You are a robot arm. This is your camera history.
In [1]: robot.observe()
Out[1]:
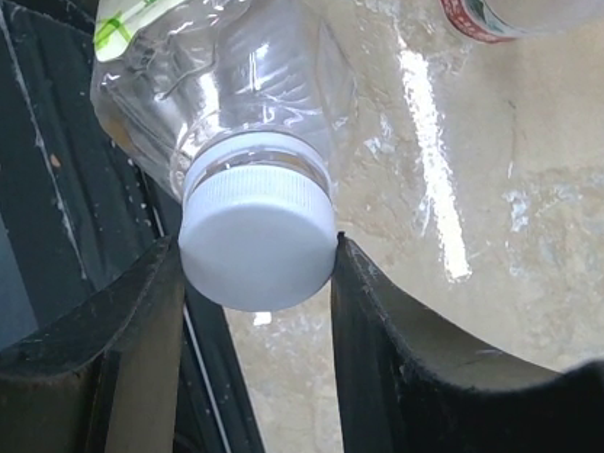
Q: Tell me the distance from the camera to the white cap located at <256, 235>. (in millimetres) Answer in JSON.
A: {"result_mm": 133}
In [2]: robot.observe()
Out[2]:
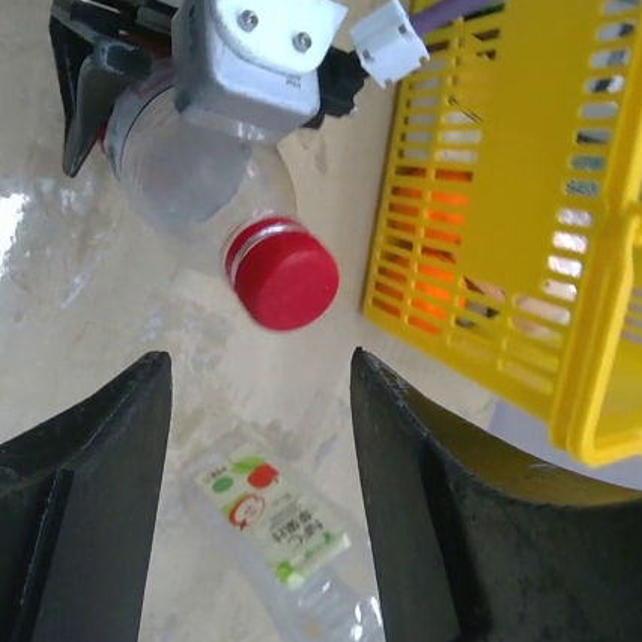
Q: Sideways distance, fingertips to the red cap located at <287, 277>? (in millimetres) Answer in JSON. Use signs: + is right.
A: {"right_mm": 8}
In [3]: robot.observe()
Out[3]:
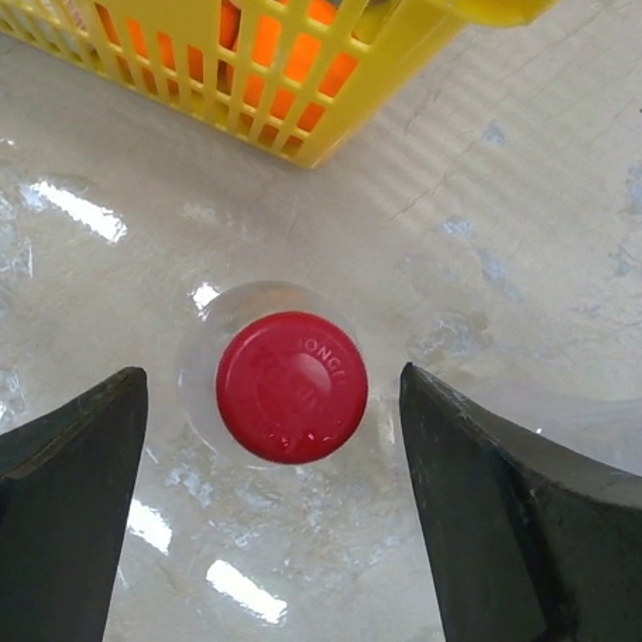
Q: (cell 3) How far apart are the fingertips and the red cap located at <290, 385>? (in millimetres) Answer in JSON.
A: {"result_mm": 35}
